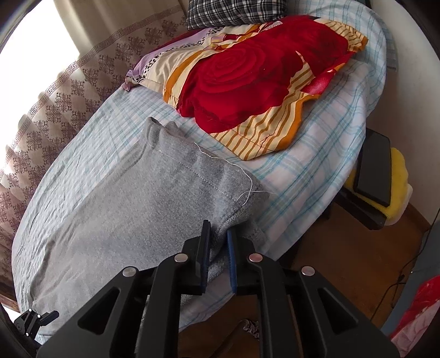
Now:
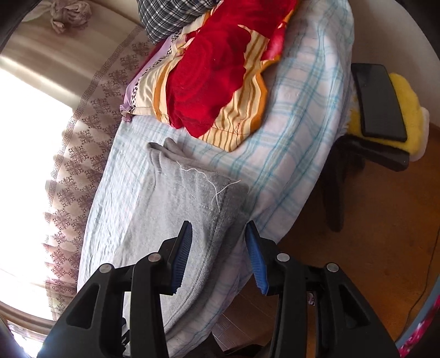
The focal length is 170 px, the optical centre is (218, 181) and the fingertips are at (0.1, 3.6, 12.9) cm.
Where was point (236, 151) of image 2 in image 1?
[252, 162]
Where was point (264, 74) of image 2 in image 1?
[303, 105]
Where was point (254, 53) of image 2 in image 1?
[298, 82]
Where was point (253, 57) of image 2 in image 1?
[296, 85]
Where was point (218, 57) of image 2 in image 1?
[268, 69]
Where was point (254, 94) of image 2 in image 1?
[287, 118]
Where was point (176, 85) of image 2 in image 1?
[205, 74]
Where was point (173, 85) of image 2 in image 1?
[201, 73]
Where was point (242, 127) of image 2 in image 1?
[269, 142]
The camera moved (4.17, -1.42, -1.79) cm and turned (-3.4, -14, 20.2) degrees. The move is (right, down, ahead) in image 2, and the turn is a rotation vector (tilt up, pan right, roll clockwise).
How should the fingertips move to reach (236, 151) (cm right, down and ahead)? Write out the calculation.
Same point in image 1: (252, 162)
Lens distortion: small
Without the rotation = (252, 162) rotated by (3.4, 14, -20.2) degrees = (286, 131)
Parallax in x = 286 − 236 = 50 px
Pixels from centre = 286 − 218 = 68 px
Depth = (focal length × move right − pixels from centre × move ahead) ÷ parallax = (170 × 4.17 − 68 × (-1.79)) ÷ 50 = (708.9 − (-121.72)) ÷ 50 = 830.62 ÷ 50 = 16.6 cm
Right of the camera = (x − centre x) × depth ÷ focal length = (236 − 218) × 16.6 ÷ 170 = 1.8 cm
Down from the camera = (y − centre y) × depth ÷ focal length = (151 − 181) × 16.6 ÷ 170 = -2.9 cm
Offset = (right, down, depth) − fingertips = (1.8, -2.9, 16.6) − (0.1, 3.6, 12.9) = (1.7, -6.5, 3.7) cm
Between the fingers? no
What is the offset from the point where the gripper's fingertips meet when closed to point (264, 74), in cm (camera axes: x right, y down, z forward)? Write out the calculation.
Same point in image 1: (303, 105)
Lens distortion: significant, but it mostly cancels in the depth
Without the rotation = (303, 105) rotated by (3.4, 14, -20.2) degrees = (324, 42)
Parallax in x = 324 − 264 = 60 px
Pixels from centre = 324 − 218 = 106 px
Depth = (focal length × move right − pixels from centre × move ahead) ÷ parallax = (170 × 4.17 − 106 × (-1.79)) ÷ 60 = (708.9 − (-189.74)) ÷ 60 = 898.64 ÷ 60 = 15.0 cm
Right of the camera ≈ 5.0 cm
Down from the camera ≈ -11.4 cm
Offset = (right, down, depth) − fingertips = (5.0, -11.4, 15.0) − (0.1, 3.6, 12.9) = (4.9, -15.0, 2.1) cm
Between the fingers? no
